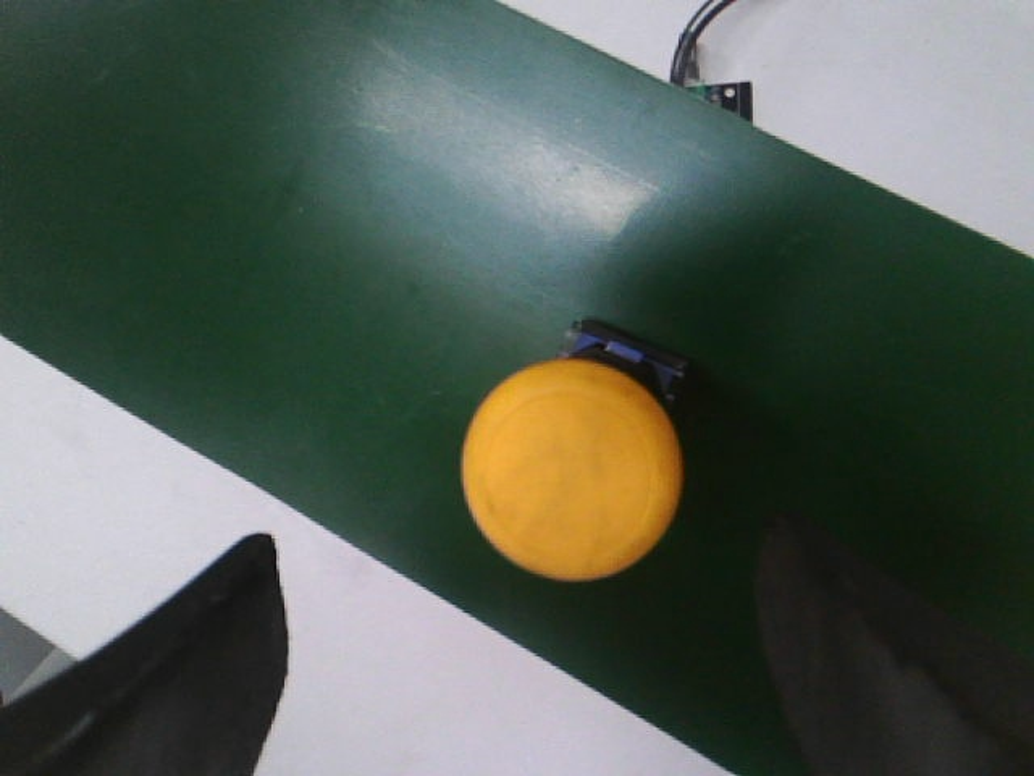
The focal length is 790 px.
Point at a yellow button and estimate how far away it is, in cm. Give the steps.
Location: (572, 456)
Endpoints: (571, 359), (571, 579)
Span in the image = 579 − 359 = 220 px
Real span ≈ 3.5 cm
Distance = focal length × real span / span in the image = 790 × 3.5 / 220 = 12.6 cm
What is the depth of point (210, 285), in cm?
22.8
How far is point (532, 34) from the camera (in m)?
0.201
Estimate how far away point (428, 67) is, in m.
0.208
